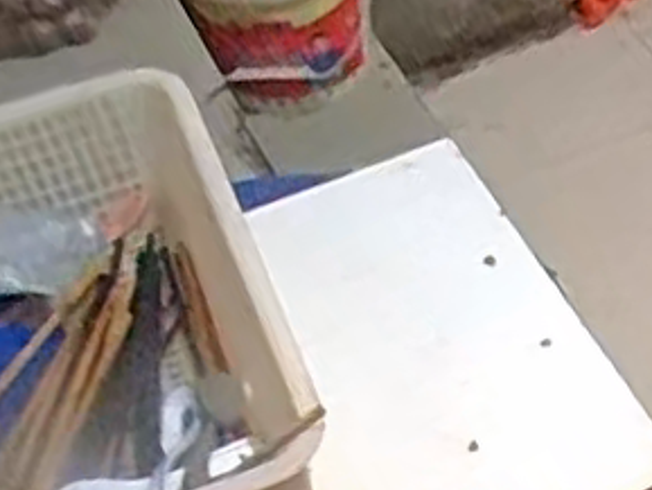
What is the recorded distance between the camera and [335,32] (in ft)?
4.90

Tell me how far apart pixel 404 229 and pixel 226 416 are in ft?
0.77

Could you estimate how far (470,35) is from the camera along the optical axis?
5.931 ft

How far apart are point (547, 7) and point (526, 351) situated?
1.05 metres

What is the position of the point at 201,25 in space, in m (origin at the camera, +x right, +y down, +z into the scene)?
(-0.129, -0.235, 1.448)

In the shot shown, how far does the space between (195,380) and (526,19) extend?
1116 millimetres

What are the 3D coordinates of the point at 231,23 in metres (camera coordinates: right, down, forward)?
(-0.097, -0.237, 1.436)

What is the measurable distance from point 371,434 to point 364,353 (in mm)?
72

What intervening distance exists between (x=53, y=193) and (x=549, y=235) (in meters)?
0.99

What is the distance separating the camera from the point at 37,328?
3.025 ft

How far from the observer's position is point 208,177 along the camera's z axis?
3.264 feet

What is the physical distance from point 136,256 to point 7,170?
0.341ft

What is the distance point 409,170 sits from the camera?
1038 mm

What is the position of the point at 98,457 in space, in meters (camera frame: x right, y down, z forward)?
(-0.149, 0.142, 0.863)

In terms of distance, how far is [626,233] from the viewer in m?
1.82

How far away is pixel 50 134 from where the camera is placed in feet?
3.06

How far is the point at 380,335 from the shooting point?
0.93 meters

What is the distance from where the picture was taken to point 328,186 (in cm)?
104.0
